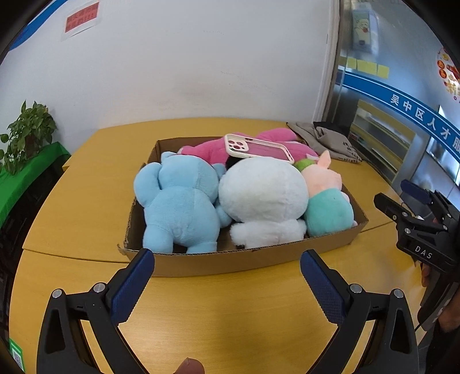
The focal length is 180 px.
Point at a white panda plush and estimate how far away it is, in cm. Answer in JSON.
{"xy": [262, 192], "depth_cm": 26.0}
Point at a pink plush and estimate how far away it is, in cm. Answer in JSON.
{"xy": [211, 151], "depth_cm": 42.6}
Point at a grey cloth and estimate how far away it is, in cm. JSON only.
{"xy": [320, 139], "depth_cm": 68.1}
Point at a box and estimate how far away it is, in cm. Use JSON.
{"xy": [229, 259], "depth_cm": 23.6}
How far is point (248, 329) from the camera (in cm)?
21.2
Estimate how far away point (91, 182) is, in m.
0.427
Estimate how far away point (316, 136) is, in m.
0.722
